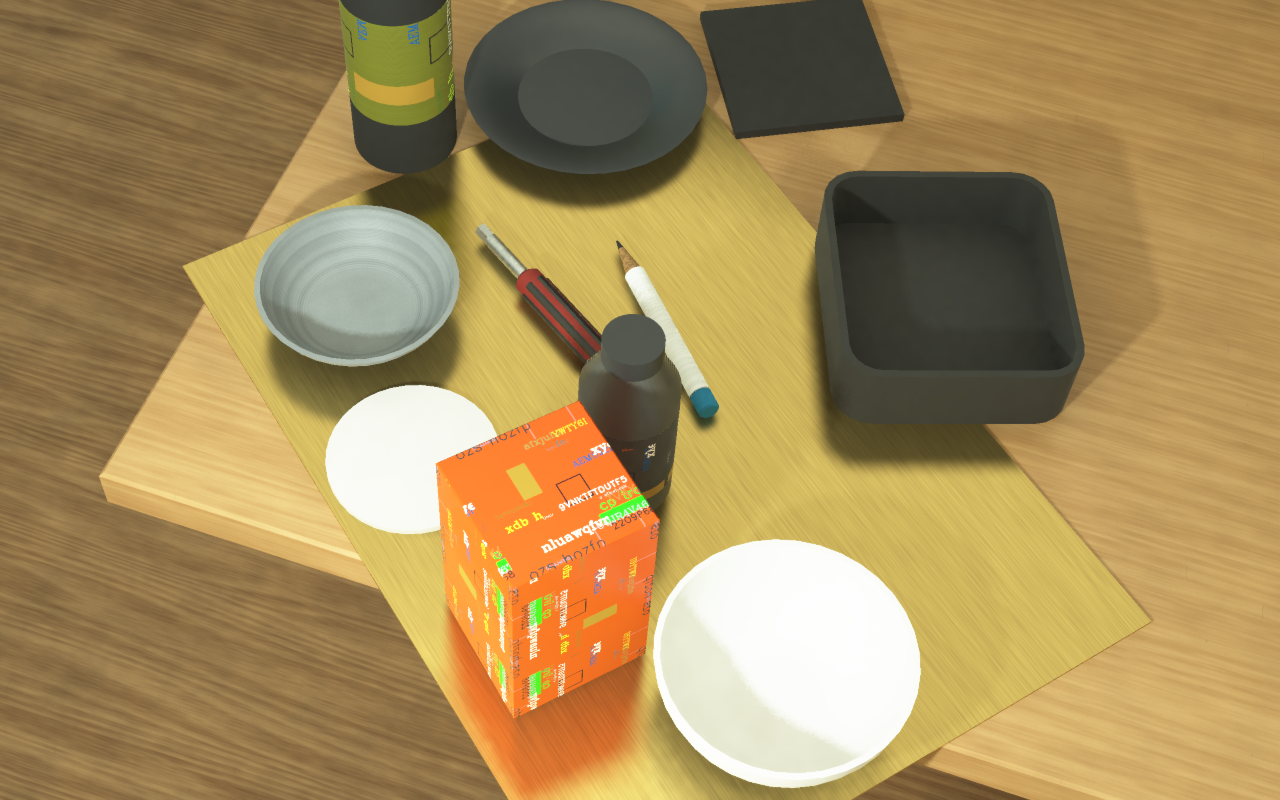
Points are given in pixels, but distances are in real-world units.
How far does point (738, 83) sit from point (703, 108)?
41 millimetres

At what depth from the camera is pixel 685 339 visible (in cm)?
101.4

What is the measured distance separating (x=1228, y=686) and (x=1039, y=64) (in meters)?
0.428

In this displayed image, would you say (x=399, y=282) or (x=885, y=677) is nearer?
(x=885, y=677)

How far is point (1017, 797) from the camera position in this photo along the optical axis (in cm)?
153.3

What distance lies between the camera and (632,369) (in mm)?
858

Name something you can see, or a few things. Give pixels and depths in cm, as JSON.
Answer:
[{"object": "bottle", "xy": [635, 401], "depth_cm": 87.3}, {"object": "screwdriver", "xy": [547, 300], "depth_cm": 100.4}]

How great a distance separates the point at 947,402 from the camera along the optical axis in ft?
3.193

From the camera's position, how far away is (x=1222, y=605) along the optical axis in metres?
0.935

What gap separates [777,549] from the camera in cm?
88.5

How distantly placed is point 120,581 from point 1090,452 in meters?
0.938

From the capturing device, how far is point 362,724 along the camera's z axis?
1542 mm

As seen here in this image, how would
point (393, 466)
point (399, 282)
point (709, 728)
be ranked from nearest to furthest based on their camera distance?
point (709, 728)
point (393, 466)
point (399, 282)

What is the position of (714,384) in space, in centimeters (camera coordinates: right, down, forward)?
(4.0, -0.8, 99.7)

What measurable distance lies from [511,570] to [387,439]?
203 millimetres

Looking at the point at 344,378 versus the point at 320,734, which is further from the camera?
the point at 320,734

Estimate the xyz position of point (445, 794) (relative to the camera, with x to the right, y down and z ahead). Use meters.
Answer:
(-0.158, 0.321, 1.510)

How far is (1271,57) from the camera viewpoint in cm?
116.7
